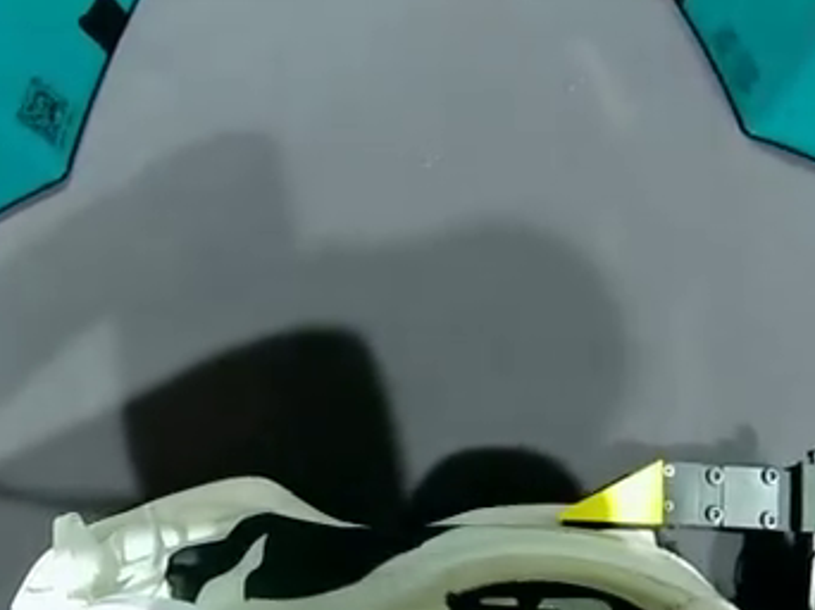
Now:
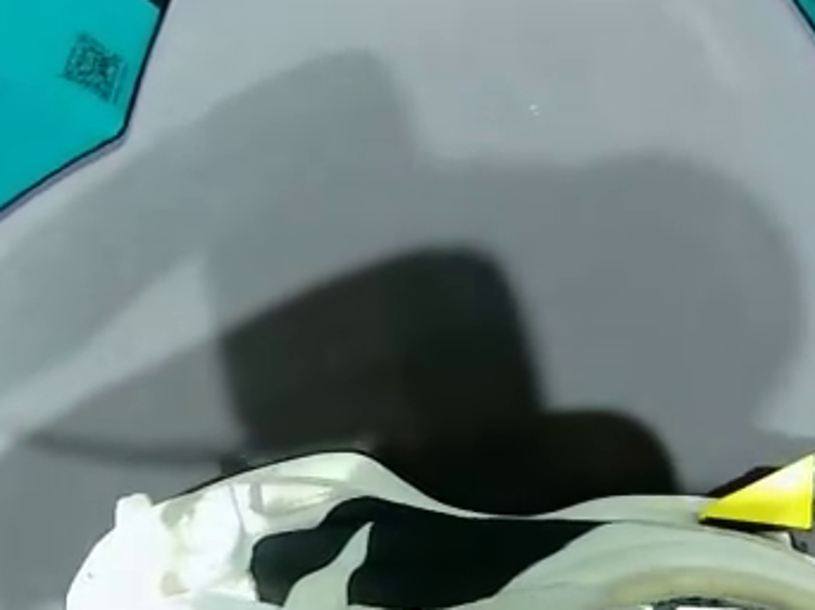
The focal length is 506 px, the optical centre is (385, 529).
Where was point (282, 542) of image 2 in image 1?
[195, 552]
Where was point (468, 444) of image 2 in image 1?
[356, 471]
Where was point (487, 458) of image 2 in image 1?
[373, 482]
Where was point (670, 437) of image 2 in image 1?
[537, 455]
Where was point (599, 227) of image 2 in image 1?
[474, 274]
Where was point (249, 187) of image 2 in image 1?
[171, 241]
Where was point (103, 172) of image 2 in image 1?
[42, 220]
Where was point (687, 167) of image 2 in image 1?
[560, 213]
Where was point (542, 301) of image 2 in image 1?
[420, 342]
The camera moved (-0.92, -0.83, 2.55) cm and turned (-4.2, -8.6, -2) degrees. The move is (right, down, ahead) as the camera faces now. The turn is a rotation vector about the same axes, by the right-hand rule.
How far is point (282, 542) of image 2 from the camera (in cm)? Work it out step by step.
Same point in image 1: (195, 552)
Lens distortion: too large to triangulate
Depth ≈ 13.8 cm
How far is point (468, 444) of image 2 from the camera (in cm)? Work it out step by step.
Same point in image 1: (356, 471)
Lens distortion: small
Without the rotation = (356, 471) rotated by (4.2, 8.6, 2) degrees = (435, 433)
Shift in x = 435 − 468 = -33 px
Pixels from centre = 435 − 385 = 50 px
Depth = (focal length × move right − pixels from centre × move ahead) / shift = (506 × (-0.92) − 50 × 2.55) / (-33) = (-465.52 − 127.5) / (-33) = -593.02 / (-33) = 18.0 cm
